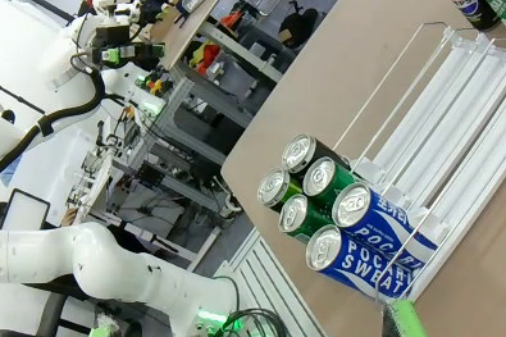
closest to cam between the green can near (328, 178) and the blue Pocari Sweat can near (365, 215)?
The blue Pocari Sweat can is nearer the lens.
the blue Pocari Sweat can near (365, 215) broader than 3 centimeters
yes
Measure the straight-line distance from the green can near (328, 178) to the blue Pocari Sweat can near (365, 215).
Around 8.8 centimeters.
